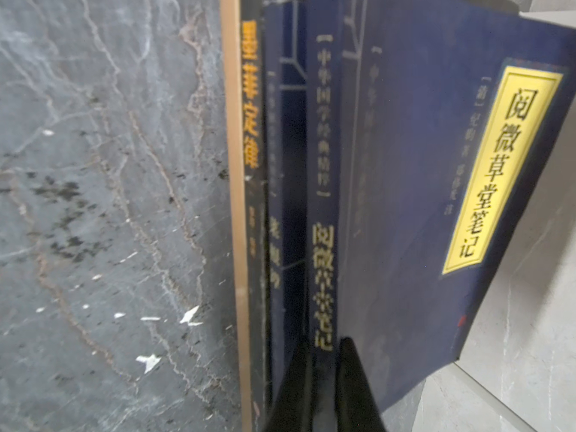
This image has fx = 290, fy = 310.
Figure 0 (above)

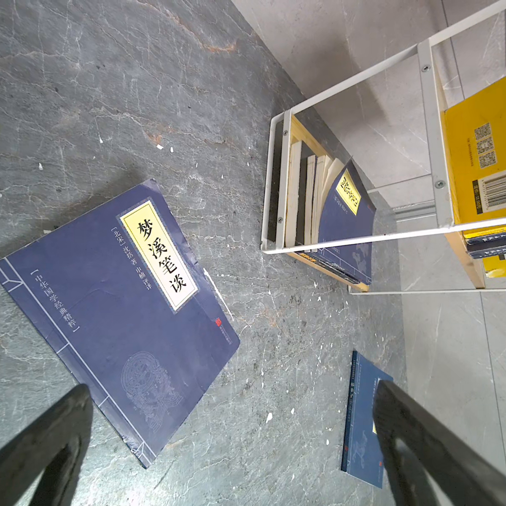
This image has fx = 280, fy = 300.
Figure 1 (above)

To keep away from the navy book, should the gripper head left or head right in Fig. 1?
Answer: right
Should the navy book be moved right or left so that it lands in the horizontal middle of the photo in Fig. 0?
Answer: left
